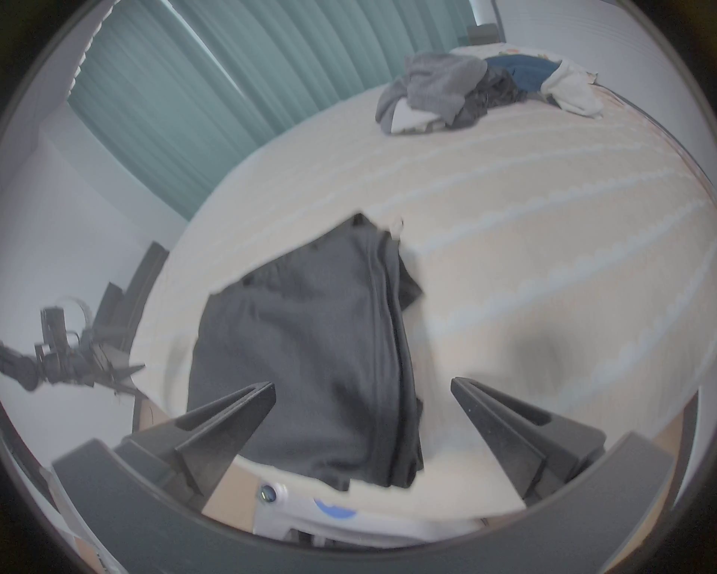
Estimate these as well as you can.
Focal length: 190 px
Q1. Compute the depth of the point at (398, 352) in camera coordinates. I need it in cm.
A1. 12.3 cm.

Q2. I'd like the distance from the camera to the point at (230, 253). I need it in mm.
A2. 353 mm.

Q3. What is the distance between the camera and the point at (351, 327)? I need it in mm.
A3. 141 mm.

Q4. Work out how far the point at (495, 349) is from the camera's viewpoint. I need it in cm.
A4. 11.0 cm.

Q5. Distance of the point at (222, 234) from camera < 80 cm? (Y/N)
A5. Y.

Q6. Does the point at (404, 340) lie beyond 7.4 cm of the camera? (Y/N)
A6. Y.

